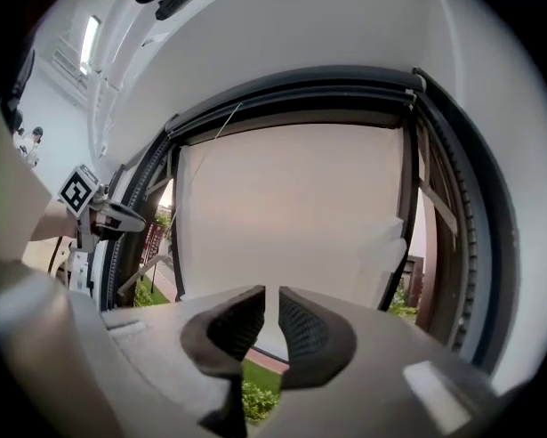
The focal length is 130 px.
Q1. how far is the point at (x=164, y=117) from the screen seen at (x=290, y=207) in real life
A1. ~78.8 cm

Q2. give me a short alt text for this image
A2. Gripper facing a covered, dark-framed opening

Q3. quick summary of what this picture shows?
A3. A fisheye wrist-camera view of black gripper fingers in front of a dark-framed opening mostly covered by a pale panel, with greenery visible around its edges.

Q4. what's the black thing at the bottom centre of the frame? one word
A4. Gripper

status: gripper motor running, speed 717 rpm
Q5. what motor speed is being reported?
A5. The gripper motor is reported at 717 rpm.

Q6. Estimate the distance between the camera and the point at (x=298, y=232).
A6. ~34.5 cm

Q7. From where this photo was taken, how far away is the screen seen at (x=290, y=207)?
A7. ~35.2 cm

